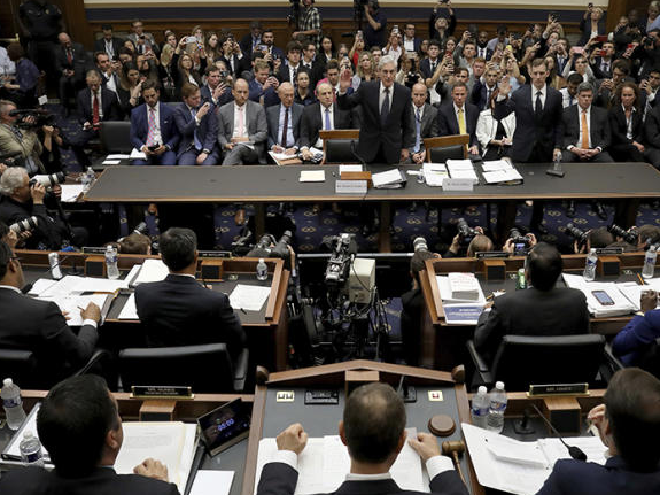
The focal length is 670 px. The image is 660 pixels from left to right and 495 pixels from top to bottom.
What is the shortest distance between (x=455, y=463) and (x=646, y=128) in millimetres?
6103

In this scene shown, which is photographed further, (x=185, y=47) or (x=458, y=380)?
(x=185, y=47)

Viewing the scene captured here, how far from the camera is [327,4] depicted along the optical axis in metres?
12.3

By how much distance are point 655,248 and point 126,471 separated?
3517 millimetres

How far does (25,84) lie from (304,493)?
32.4 feet

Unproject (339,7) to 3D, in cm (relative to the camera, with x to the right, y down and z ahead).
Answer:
(18, -434, 1232)

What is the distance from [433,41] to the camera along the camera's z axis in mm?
10416

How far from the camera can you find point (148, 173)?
6489mm

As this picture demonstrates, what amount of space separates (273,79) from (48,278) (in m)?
4.97

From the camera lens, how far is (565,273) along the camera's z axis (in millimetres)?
4332

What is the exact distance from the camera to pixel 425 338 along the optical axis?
423 centimetres

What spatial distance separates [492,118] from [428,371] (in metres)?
4.78

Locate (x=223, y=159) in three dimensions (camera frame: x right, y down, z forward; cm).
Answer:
(-115, -96, 742)

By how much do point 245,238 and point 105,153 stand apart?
3.43 metres

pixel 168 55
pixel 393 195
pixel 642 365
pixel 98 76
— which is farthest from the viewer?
pixel 168 55

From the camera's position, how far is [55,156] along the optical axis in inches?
303

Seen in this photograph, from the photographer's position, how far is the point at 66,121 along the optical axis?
34.7ft

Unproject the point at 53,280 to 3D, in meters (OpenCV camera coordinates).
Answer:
(-1.74, 0.21, 4.33)

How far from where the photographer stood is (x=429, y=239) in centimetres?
664

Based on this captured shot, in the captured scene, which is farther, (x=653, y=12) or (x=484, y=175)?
(x=653, y=12)

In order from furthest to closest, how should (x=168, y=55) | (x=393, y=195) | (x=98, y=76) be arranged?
(x=168, y=55), (x=98, y=76), (x=393, y=195)

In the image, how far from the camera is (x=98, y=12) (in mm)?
12215

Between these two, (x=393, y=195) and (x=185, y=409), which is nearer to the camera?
(x=185, y=409)
